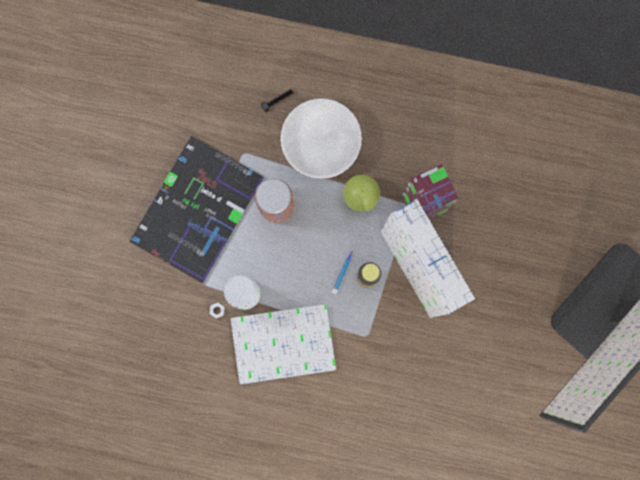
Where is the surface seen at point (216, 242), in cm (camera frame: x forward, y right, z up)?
(214.7, -20.1, -0.5)

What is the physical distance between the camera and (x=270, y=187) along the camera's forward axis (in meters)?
2.018

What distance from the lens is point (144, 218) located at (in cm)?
215.1

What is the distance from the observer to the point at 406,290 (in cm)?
214.9

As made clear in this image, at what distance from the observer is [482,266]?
7.065 feet

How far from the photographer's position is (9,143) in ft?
7.145

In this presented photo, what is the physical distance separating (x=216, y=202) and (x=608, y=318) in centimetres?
79.1

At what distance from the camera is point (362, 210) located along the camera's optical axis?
2121 mm

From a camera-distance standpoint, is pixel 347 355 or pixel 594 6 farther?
pixel 594 6

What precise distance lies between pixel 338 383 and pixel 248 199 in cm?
39.7

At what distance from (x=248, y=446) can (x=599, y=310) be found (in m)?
0.726

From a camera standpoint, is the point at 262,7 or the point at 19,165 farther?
the point at 262,7

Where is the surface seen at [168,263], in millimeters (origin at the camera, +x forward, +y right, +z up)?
(2143, -294, -46)

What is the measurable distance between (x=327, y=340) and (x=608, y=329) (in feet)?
1.780

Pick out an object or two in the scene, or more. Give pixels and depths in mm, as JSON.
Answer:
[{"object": "box", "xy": [425, 260], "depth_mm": 1838}, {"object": "jar", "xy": [242, 292], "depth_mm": 2027}]

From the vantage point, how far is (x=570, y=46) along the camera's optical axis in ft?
9.282

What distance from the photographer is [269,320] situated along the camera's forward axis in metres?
2.130

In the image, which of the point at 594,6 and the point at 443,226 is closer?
the point at 443,226
